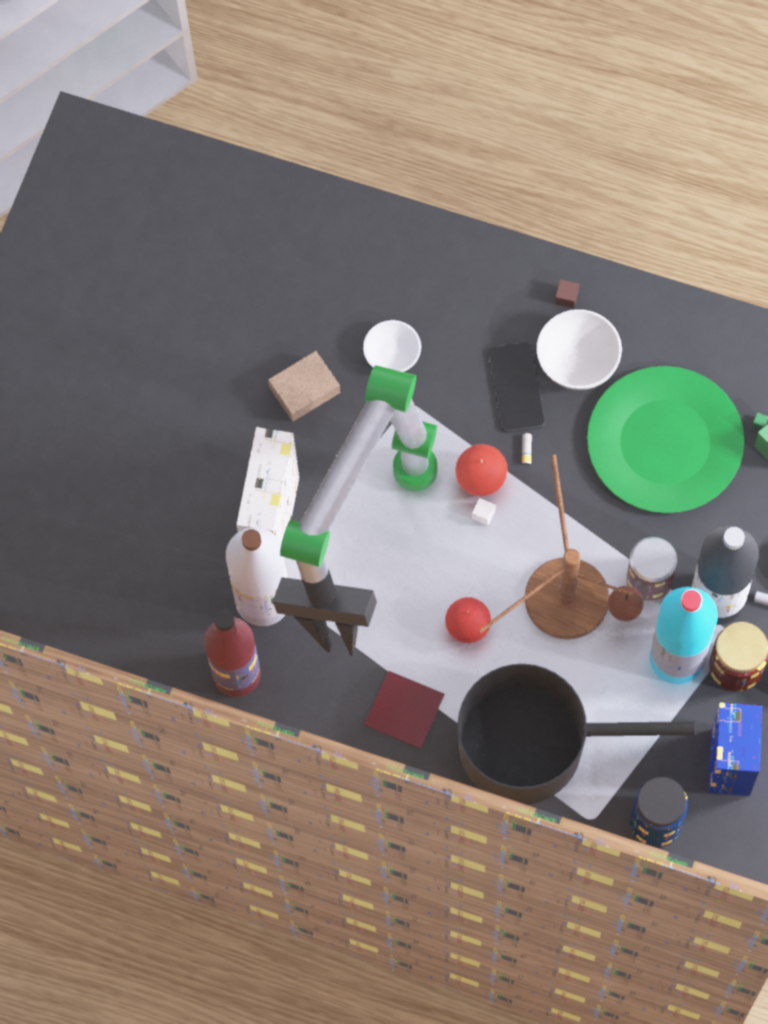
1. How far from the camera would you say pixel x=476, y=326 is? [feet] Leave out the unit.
16.8
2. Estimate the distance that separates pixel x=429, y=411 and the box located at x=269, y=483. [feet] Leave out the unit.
1.2
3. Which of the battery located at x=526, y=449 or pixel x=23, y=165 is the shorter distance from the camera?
battery located at x=526, y=449
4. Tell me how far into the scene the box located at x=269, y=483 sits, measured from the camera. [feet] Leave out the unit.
15.8
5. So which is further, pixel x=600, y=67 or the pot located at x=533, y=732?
pixel x=600, y=67
